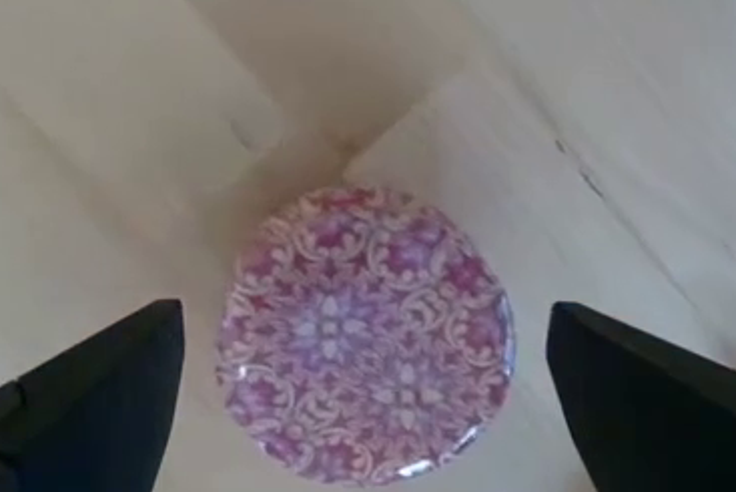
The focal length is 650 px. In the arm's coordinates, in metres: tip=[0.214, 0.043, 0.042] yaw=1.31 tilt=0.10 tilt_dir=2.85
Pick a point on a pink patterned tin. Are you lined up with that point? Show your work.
Pink patterned tin: at (368, 332)
Where the gripper would land: (366, 292)
Error right in the image ≈ 0.000 m
Error up in the image ≈ -0.008 m
Image right, in the arm's axes = (cos(yaw), sin(yaw)) = (cos(1.31), sin(1.31)) = (0.258, 0.966)
Image up, in the arm's axes = (-sin(yaw), cos(yaw)) = (-0.966, 0.258)
Move = error right × image right + error up × image up = 0.000 × (0.258, 0.966) + (-0.008) × (-0.966, 0.258) = (0.008, -0.002) m
Goal = tip + move = (0.214, 0.043) + (0.008, -0.002) = (0.222, 0.041) m
Length of the move = √(0.008² + (-0.002)²) = 0.008 m
Lined up (within 0.02 m)? 0.008 < 0.02, so yes
